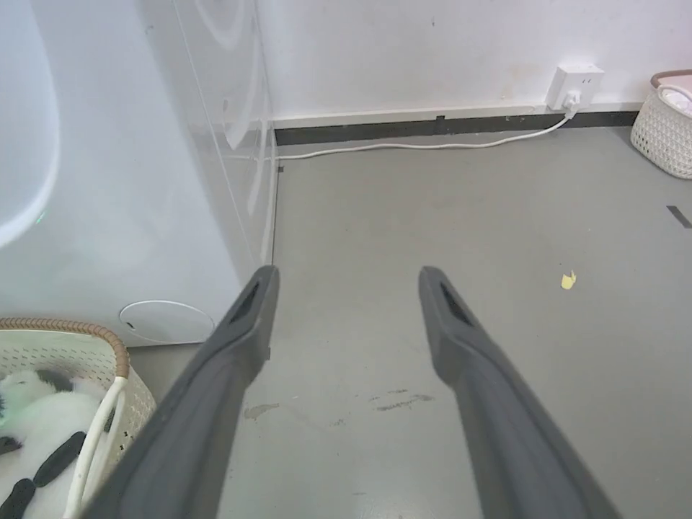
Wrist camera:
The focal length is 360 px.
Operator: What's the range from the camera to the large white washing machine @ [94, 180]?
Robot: I'd estimate 26.9 centimeters.
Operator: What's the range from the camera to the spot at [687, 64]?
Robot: I'd estimate 77.7 centimeters.
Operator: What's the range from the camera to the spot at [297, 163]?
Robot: I'd estimate 80.9 centimeters.
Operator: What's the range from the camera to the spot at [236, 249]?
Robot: I'd estimate 36.4 centimeters.
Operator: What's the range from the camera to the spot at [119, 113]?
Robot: I'd estimate 23.1 centimeters.
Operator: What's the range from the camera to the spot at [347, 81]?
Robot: I'd estimate 75.3 centimeters.
